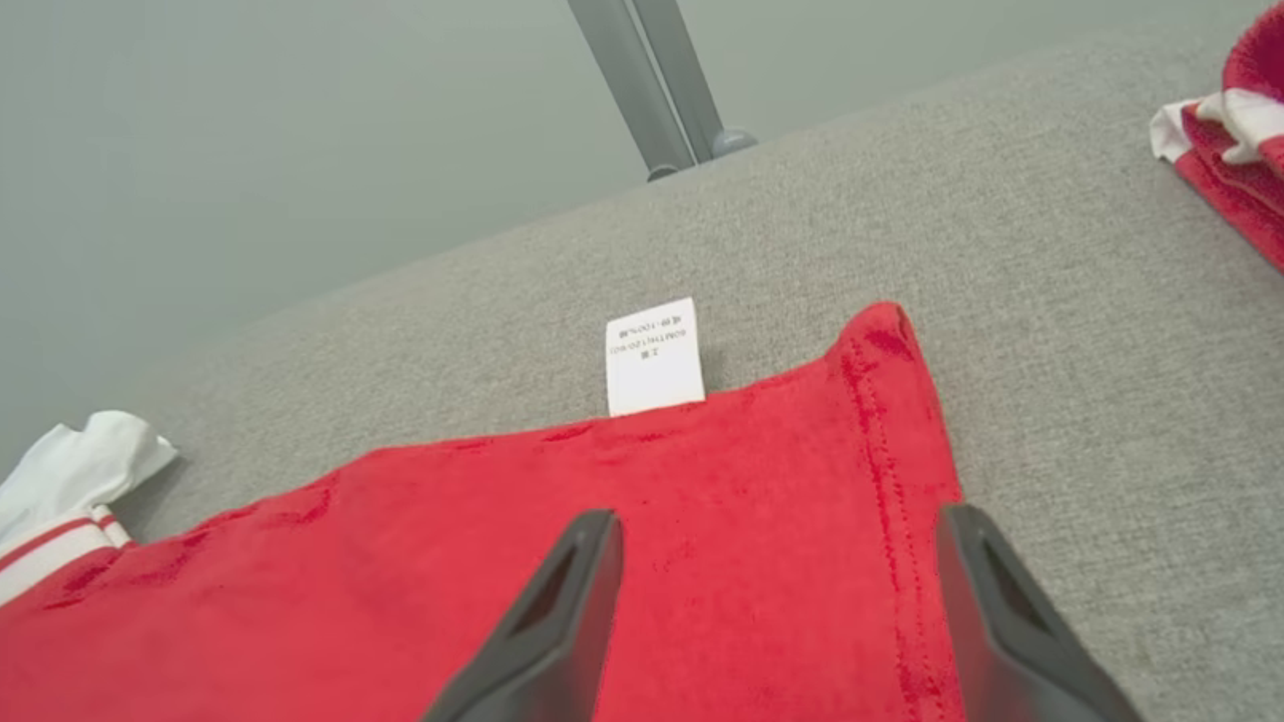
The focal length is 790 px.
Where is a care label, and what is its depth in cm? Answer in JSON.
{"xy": [653, 337], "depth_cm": 21.6}
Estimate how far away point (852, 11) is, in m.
0.586
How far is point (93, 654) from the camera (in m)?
0.230
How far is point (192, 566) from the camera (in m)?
0.241
